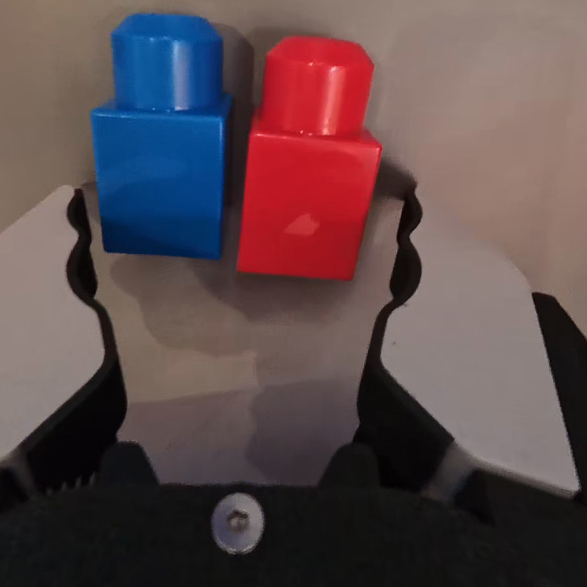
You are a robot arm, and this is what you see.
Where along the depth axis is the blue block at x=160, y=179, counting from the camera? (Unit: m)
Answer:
0.102
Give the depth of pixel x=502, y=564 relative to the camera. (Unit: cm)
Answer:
5.4
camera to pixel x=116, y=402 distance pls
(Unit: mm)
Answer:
76
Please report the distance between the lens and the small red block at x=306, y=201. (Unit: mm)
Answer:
107
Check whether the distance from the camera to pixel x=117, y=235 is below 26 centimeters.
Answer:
Yes.
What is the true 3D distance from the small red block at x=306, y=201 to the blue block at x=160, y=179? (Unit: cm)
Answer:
3.6
